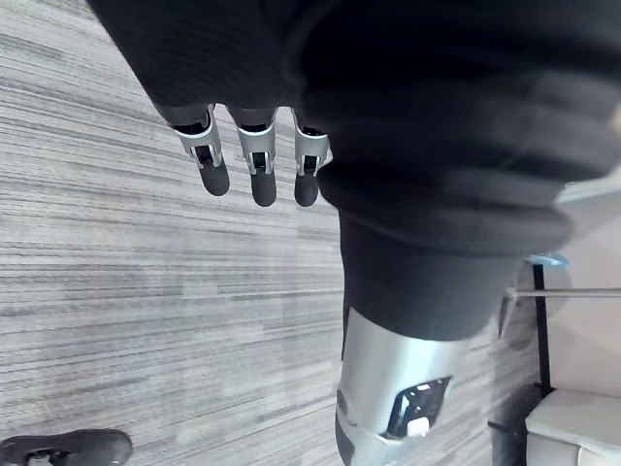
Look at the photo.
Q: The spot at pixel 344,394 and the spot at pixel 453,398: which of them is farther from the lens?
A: The spot at pixel 453,398.
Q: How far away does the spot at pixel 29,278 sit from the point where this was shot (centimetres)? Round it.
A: 43 cm.
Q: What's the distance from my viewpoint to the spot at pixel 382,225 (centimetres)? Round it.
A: 6 cm.
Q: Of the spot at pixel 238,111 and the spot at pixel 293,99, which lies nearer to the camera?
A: The spot at pixel 293,99.
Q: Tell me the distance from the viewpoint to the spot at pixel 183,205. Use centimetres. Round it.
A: 57 cm.
